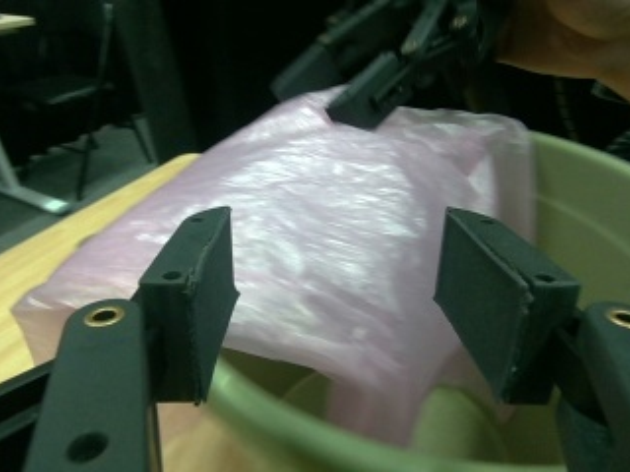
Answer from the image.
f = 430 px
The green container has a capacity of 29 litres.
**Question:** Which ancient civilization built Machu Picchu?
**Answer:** The Inca

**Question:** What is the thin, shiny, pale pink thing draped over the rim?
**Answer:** A plastic bag

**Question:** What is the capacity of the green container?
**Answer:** 29 litres

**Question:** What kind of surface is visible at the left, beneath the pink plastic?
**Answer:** A light wooden tabletop

**Question:** Please report the distance between the lens and the bag at (x=329, y=197). Use a full sentence.
**Answer:** The distance from the camera to the bag at (x=329, y=197) comes out to 17.2 cm.

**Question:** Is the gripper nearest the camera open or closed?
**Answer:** Open

